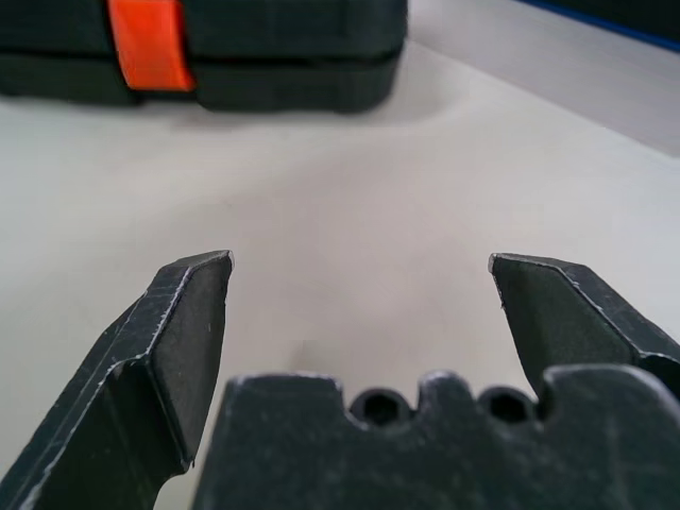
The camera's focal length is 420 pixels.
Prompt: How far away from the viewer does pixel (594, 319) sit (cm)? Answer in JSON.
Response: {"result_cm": 6.6}

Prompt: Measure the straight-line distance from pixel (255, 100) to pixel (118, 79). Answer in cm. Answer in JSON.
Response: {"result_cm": 6.6}

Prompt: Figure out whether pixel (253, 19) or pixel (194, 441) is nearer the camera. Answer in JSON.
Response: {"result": "pixel (194, 441)"}

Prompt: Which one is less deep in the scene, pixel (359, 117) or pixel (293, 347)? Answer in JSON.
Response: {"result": "pixel (293, 347)"}

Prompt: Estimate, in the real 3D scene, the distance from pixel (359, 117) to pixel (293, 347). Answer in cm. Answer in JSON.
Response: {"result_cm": 14.6}

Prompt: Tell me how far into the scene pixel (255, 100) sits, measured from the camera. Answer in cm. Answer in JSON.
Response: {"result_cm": 21.0}

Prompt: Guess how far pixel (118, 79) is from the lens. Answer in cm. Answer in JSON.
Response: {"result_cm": 20.3}

